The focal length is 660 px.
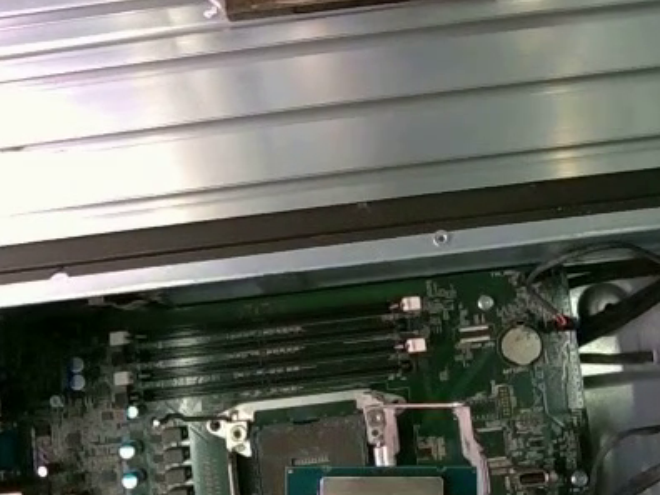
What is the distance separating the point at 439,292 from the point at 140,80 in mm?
212

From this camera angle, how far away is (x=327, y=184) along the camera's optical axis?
378 millimetres

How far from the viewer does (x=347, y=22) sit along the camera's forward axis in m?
0.39

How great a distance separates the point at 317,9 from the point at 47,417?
0.888ft

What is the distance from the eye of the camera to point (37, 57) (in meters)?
0.40

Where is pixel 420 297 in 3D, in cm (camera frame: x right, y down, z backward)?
(4.7, 2.6, -34.1)

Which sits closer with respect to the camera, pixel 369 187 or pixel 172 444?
pixel 172 444

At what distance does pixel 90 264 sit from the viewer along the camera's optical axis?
19.8 centimetres

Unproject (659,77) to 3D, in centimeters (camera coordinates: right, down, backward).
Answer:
(18.9, -9.7, -37.9)

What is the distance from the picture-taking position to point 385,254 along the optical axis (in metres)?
0.20

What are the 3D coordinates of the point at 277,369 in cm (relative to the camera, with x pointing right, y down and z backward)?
(-2.7, 6.3, -33.7)

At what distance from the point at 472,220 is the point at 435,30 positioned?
227 millimetres

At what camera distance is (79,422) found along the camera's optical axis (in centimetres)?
33.8

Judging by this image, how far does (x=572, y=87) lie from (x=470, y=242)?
22.8cm

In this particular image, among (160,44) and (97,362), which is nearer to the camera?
(97,362)

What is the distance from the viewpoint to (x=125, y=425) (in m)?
0.34

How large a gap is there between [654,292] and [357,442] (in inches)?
6.91

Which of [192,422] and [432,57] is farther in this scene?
[432,57]

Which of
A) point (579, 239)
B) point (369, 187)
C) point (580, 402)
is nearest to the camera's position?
point (579, 239)

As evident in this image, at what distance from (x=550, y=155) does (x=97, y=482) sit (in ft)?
0.99

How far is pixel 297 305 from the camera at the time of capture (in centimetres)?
34.2

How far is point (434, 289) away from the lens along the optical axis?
13.46 inches

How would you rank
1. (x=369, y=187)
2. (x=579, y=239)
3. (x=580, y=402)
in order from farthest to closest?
1. (x=369, y=187)
2. (x=580, y=402)
3. (x=579, y=239)
